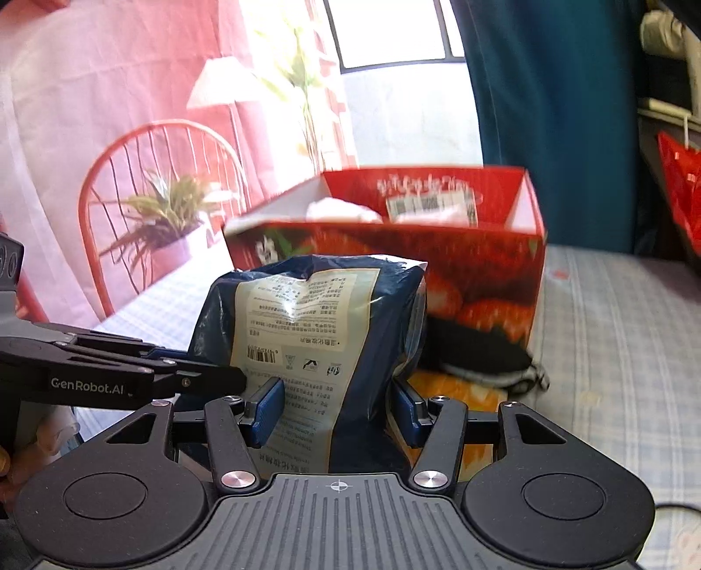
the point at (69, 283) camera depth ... 44 centimetres
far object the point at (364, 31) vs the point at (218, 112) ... the point at (364, 31)
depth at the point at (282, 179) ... 84 centimetres
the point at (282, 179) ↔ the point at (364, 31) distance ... 165 centimetres
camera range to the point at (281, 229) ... 29 centimetres
